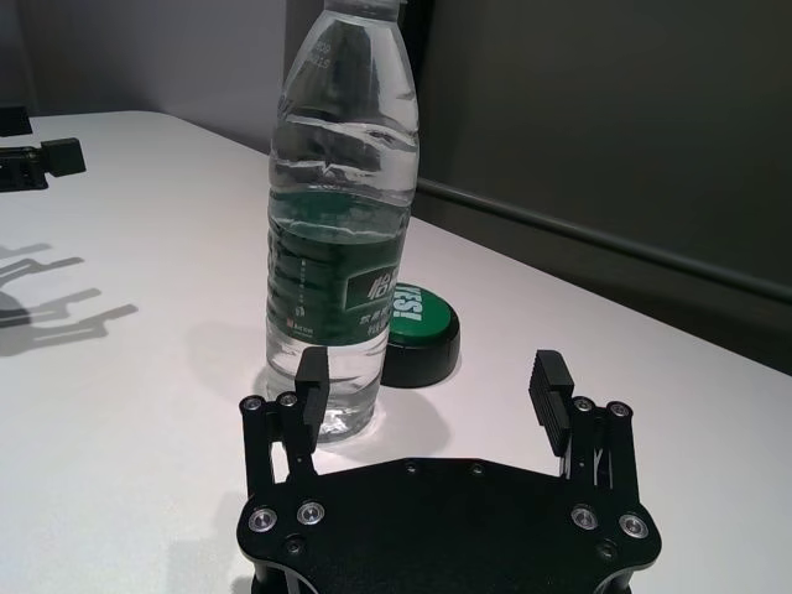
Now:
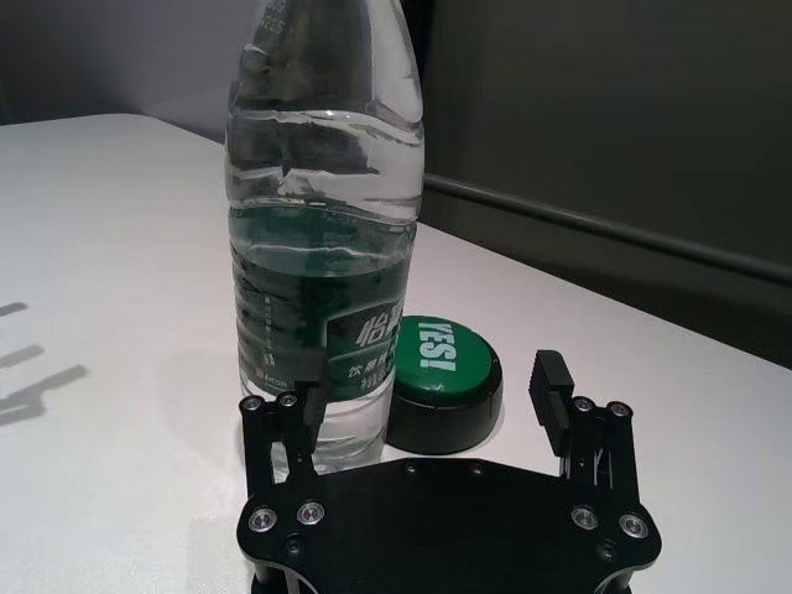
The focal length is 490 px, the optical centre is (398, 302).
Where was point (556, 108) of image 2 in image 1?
[538, 123]
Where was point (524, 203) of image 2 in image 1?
[505, 205]
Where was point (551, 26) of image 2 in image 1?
[534, 50]
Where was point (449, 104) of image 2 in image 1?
[442, 116]
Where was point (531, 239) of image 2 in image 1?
[513, 242]
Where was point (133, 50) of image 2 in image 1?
[159, 55]
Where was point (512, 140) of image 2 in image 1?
[498, 151]
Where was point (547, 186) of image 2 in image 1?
[529, 193]
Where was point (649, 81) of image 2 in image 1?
[619, 102]
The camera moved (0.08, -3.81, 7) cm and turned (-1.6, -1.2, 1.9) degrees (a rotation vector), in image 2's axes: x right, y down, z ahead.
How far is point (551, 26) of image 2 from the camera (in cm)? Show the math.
In image 1: (534, 50)
Lens distortion: small
Without the rotation = (534, 50) rotated by (1.6, 1.2, -1.9) degrees = (538, 26)
Disparity in x = 538 − 551 = -13 px
Pixels from centre = 538 − 398 = 140 px
Depth = (focal length × move right − pixels from centre × move ahead) ÷ disparity = (490 × 0.08 − 140 × 7) ÷ (-13) = (39.2 − 980) ÷ (-13) = -940.8 ÷ (-13) = 72.4 cm
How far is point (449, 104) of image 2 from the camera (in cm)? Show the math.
In image 1: (442, 116)
Lens distortion: small
Without the rotation = (442, 116) rotated by (1.6, 1.2, -1.9) degrees = (446, 98)
Disparity in y = 98 − 104 = -6 px, too small to triangulate
Depth ≈ 85.4 cm
